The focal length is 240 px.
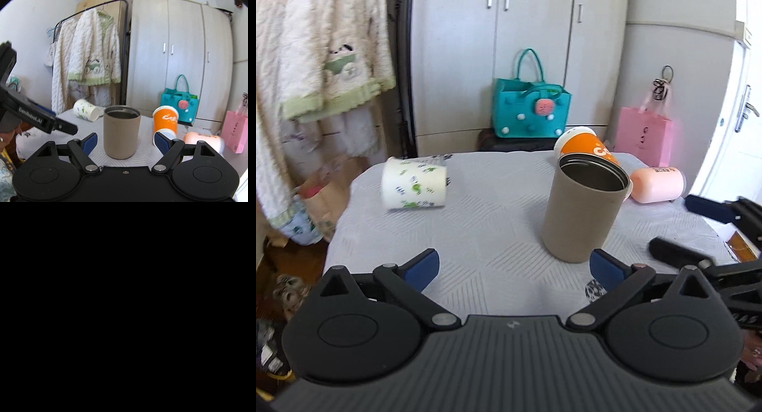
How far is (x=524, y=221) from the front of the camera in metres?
0.305

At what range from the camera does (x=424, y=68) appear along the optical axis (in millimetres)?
791

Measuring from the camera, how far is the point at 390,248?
0.804 ft

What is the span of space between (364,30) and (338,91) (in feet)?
0.907

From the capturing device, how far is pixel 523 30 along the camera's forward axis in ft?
2.687

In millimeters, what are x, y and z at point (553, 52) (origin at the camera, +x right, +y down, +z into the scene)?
(187, -664, 918)

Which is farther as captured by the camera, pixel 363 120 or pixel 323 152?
pixel 323 152

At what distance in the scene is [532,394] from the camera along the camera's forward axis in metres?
0.033

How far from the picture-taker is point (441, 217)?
297 mm

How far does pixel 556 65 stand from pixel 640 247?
3.176 ft

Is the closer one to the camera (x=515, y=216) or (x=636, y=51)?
(x=515, y=216)

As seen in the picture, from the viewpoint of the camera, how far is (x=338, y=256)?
0.218 meters

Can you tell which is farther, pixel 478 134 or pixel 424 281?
pixel 478 134

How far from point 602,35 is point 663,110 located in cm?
49.2

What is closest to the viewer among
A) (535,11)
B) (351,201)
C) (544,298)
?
(544,298)

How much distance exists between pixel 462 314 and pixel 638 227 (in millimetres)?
267

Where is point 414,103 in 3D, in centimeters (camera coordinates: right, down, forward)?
(-40.1, -38.6, 86.0)

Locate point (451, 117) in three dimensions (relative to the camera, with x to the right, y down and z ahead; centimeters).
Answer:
(-26.0, -34.8, 95.6)

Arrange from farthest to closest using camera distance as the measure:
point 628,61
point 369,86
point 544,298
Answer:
point 628,61 → point 369,86 → point 544,298

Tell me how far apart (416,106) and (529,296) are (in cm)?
90.7

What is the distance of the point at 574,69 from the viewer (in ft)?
3.294

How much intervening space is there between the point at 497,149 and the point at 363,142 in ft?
1.893

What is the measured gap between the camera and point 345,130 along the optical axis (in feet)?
2.497
